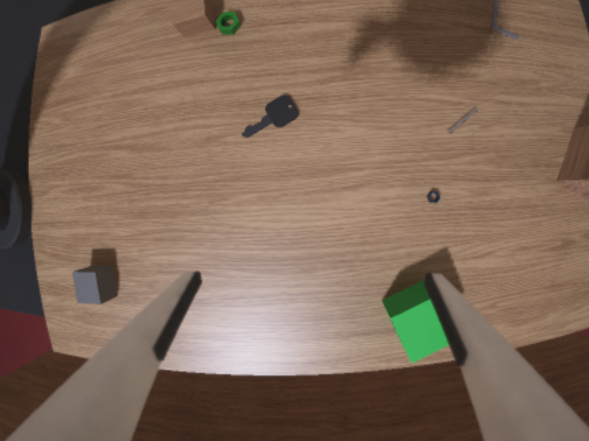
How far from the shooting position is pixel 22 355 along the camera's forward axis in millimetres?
1417

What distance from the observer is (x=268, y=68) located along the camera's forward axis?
0.280m

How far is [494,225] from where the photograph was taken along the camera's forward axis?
0.895 ft

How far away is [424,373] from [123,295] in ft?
2.309

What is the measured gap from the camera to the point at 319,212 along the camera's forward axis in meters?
0.286

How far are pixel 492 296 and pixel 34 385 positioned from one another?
1017mm

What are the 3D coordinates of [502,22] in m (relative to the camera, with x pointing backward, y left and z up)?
(-0.254, -0.199, 0.191)

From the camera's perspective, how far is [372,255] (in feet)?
0.935

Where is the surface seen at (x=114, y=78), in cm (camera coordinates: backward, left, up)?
(-29.4, 18.2, 13.7)

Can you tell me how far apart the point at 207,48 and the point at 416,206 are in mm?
234

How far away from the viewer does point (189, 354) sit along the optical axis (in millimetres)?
309

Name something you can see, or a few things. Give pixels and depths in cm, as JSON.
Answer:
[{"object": "block", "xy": [416, 321], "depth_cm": 24.2}, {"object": "hex key", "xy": [495, 8], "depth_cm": 24.9}, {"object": "nut", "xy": [224, 19], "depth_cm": 27.5}]

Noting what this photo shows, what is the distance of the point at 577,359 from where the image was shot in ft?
1.976

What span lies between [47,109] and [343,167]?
0.326 m

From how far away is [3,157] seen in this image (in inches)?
12.54
